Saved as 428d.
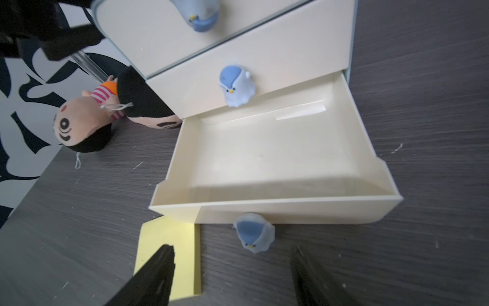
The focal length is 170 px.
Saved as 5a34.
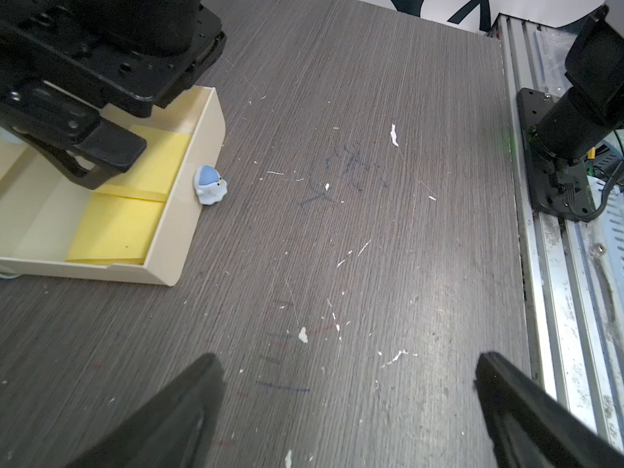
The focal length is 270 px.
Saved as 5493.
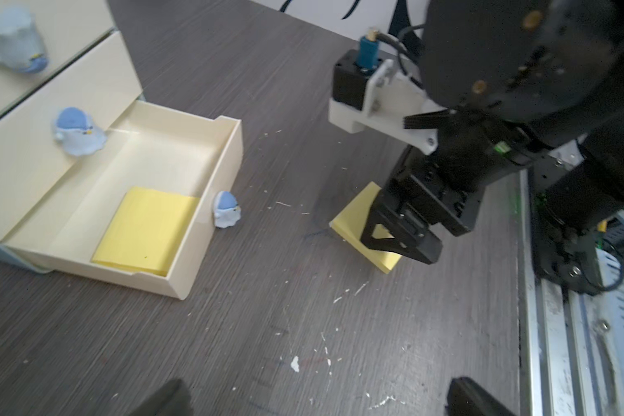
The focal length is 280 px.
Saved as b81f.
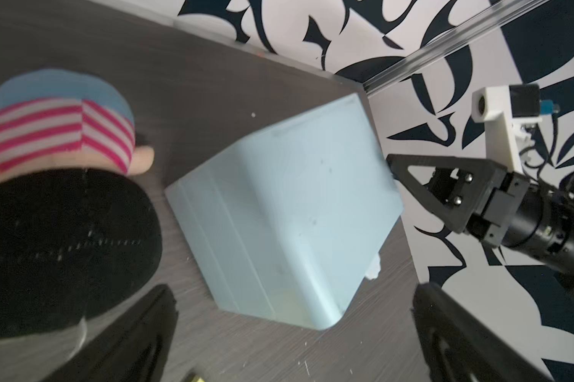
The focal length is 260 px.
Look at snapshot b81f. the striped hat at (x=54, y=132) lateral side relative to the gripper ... left
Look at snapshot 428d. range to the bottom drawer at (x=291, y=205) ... 10.8cm
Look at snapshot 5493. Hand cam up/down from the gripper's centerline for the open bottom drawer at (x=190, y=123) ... up
